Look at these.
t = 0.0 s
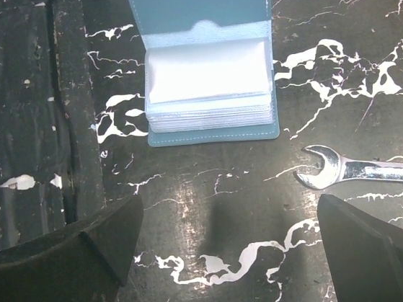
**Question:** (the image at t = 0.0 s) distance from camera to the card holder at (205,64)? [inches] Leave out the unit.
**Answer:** 9.6

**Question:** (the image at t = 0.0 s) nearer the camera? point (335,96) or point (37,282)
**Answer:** point (37,282)

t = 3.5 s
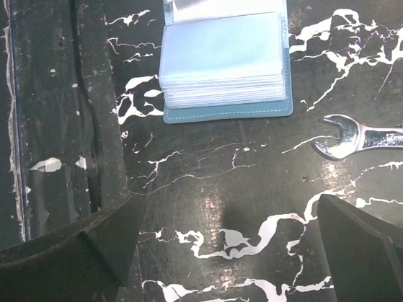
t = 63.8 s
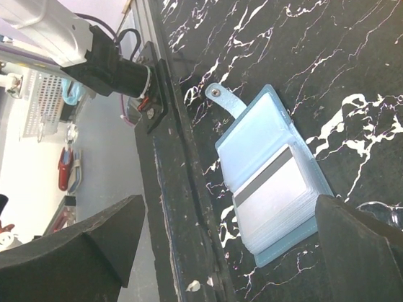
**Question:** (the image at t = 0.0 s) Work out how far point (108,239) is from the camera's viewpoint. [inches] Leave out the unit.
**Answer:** 4.4

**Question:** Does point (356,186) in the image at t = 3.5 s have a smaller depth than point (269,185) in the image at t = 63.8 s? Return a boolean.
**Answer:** true

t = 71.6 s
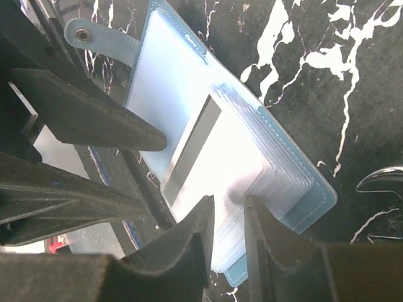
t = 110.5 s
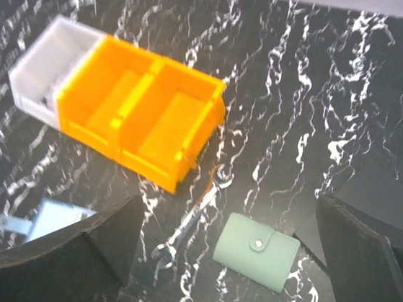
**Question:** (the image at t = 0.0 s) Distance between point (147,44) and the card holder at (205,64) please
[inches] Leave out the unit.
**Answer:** 2.0

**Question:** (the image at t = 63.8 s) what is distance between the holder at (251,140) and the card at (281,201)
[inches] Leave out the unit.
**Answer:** 3.1

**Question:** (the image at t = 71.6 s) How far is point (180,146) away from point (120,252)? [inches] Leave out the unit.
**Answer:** 10.5

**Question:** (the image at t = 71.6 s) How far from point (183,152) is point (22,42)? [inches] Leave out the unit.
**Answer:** 3.9

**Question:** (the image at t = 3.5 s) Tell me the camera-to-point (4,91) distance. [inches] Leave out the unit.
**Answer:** 12.6

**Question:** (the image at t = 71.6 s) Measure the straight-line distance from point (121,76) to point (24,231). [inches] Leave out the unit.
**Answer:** 6.2

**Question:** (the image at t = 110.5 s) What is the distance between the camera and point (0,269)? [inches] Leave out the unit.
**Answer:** 2.5

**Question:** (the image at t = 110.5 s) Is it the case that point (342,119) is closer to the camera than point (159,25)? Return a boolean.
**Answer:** true

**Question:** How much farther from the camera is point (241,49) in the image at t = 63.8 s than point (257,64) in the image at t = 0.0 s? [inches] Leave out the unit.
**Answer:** 6.1

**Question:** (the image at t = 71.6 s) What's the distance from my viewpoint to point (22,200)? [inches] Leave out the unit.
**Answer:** 6.3

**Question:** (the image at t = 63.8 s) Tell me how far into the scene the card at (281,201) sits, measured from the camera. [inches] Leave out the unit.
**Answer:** 10.6

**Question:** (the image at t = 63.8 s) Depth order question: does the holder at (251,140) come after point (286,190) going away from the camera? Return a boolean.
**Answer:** true

